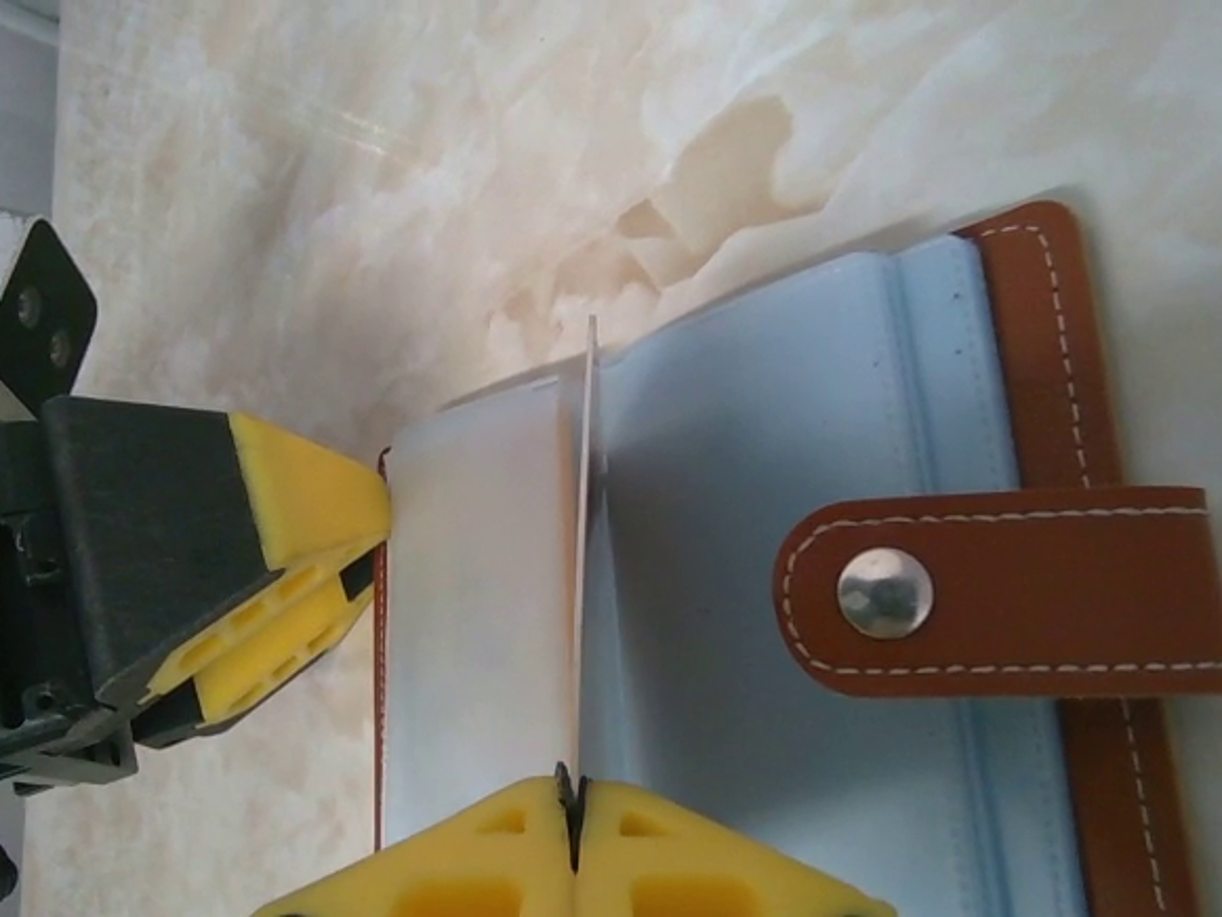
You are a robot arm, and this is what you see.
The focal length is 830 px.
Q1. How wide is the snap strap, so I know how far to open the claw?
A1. 0.9 in.

